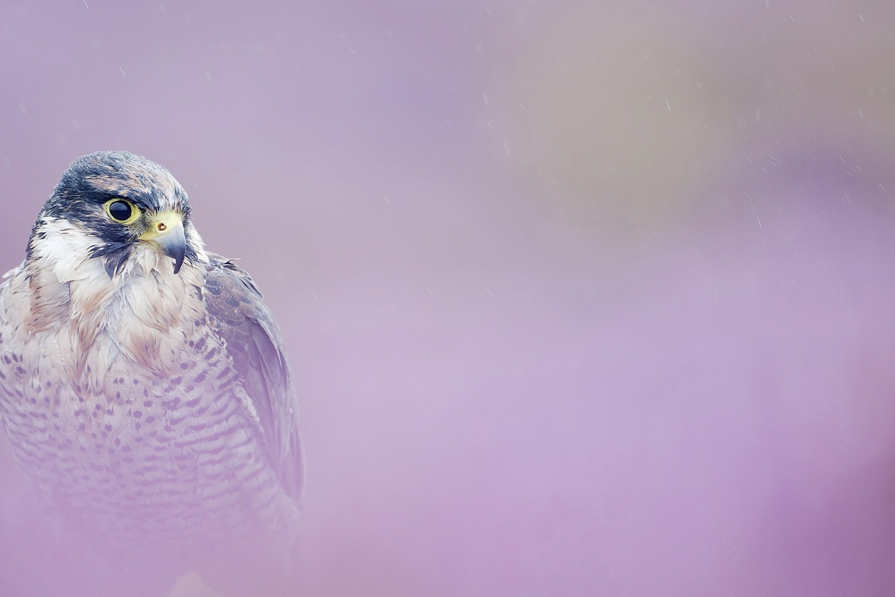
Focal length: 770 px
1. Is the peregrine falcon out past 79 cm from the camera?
No.
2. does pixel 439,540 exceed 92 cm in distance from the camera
No.
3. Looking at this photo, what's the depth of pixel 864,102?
Pixel 864,102 is at a depth of 53.2 cm.
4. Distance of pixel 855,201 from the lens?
The camera sees pixel 855,201 at a depth of 53.1 cm.
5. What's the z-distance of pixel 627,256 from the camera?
Measured from the camera, pixel 627,256 is 53.1 cm away.
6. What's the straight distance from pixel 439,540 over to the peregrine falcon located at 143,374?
distance from pixel 439,540 to the peregrine falcon located at 143,374 is roughly 20.9 cm
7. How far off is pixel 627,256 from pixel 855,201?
The Euclidean distance from pixel 855,201 to pixel 627,256 measures 16.3 cm.
